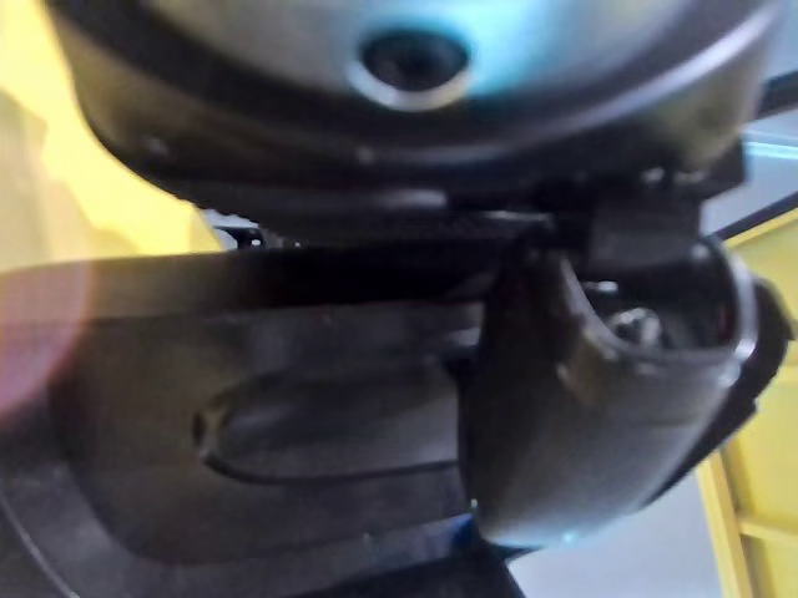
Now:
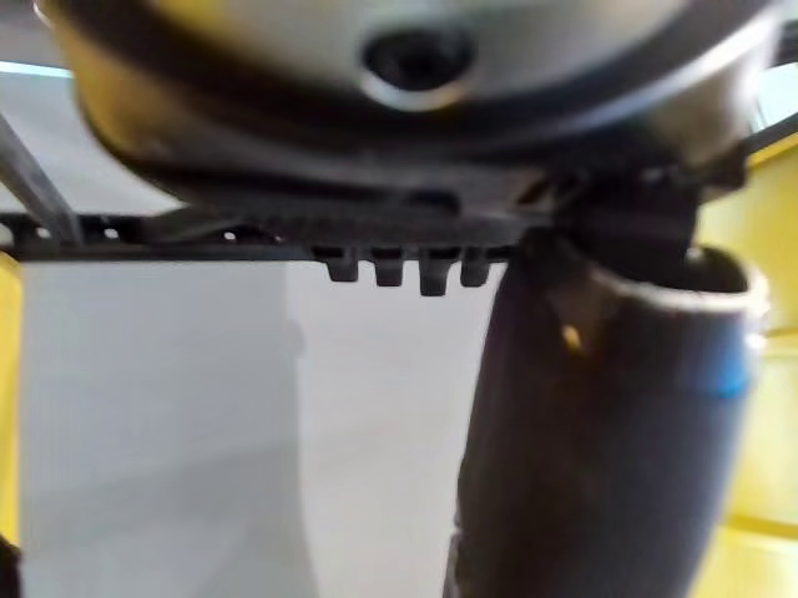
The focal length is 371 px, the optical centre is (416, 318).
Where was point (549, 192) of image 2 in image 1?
on the gripper
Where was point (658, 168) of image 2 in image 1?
on the gripper
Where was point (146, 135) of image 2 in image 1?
on the gripper
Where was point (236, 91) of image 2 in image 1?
on the gripper
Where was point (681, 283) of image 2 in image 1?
on the gripper
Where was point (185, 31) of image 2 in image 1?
on the gripper
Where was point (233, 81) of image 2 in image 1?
on the gripper
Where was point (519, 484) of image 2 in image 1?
on the gripper
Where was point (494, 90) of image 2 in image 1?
moved
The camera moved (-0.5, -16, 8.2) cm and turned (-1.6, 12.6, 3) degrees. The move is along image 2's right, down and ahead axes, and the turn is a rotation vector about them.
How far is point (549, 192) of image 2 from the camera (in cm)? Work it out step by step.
Match in image 1: it moves with the camera, so can't triangulate
Estimated depth ≈ 5.5 cm
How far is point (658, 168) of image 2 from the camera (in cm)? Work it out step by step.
Match in image 1: it moves with the camera, so can't triangulate
Estimated depth ≈ 5.0 cm
